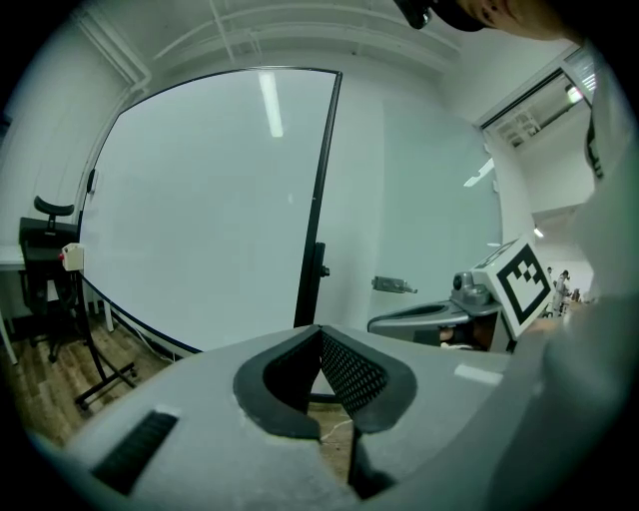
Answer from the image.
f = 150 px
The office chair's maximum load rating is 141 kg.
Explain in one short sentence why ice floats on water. Ice floats because it is less dense than liquid water.
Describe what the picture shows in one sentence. A fisheye view from a gripper shows its black-padded jaws in front of a large whiteboard in a white room, with an office chair to the left and a black-and-white square marker to the right.
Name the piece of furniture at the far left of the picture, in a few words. A black office chair
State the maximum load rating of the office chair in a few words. 141 kg
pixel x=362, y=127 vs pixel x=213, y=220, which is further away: pixel x=362, y=127
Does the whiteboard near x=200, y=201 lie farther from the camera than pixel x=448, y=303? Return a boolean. true
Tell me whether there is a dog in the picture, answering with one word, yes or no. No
